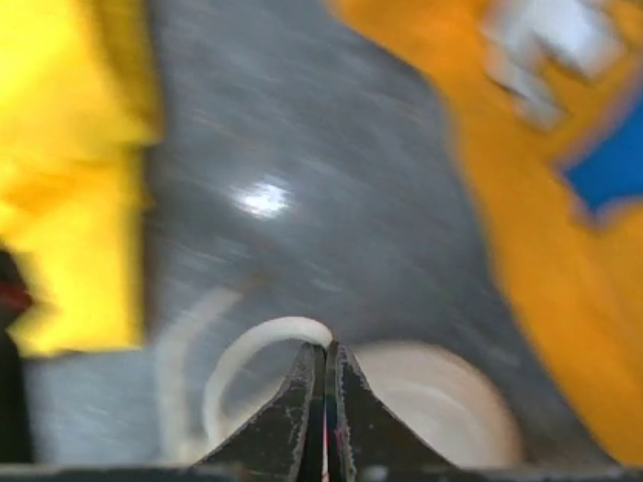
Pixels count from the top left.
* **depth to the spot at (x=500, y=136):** 240 millimeters
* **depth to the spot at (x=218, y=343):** 268 millimeters
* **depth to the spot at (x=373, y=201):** 270 millimeters
